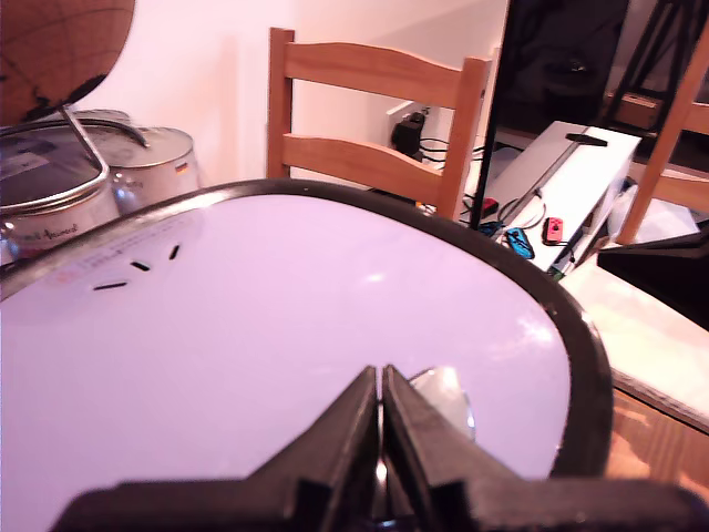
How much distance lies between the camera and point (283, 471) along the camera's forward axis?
0.081 meters

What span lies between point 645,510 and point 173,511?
0.050 metres

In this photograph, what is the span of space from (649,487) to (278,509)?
4.1 cm

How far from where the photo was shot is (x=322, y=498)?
69mm

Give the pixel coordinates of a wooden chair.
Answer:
[377, 111]

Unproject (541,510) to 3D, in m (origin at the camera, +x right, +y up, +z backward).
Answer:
(0.019, -0.026, -0.053)

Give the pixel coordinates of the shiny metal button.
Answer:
(445, 397)

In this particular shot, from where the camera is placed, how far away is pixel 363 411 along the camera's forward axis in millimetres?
103

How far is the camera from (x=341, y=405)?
0.107 metres

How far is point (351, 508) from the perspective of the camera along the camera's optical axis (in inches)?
3.48

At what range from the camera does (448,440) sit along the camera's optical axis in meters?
0.090

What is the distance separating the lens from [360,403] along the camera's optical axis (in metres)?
0.107

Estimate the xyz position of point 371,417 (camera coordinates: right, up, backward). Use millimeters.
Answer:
(3, -33, -108)

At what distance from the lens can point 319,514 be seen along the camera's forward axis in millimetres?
66
